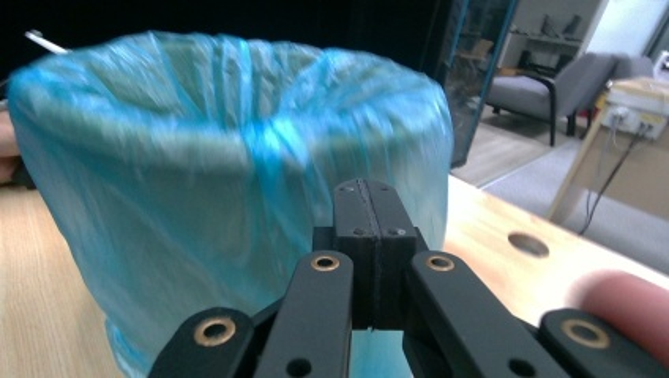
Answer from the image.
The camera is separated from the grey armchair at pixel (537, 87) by 294.4 centimetres.
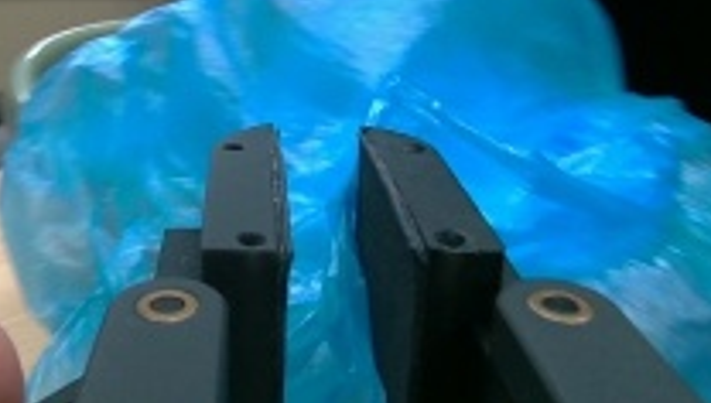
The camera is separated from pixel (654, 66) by 124.3 centimetres.
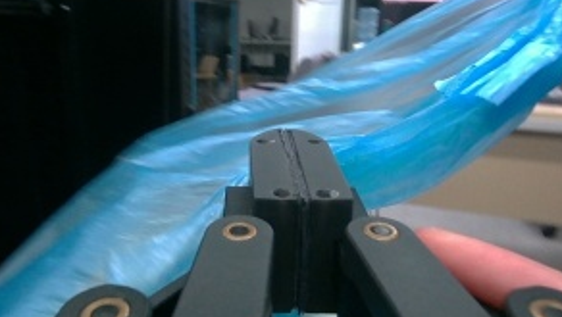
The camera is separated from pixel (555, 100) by 168.0 centimetres.
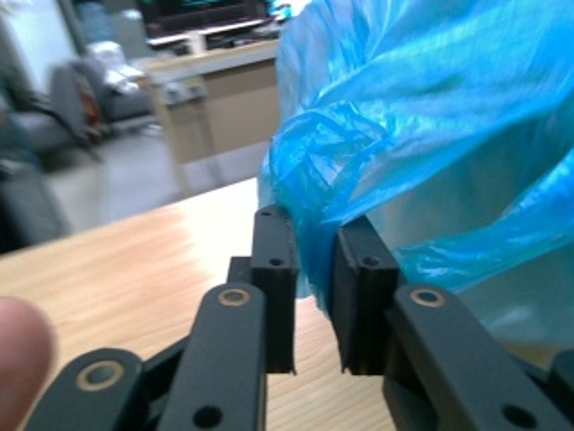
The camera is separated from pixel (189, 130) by 162.7 centimetres.
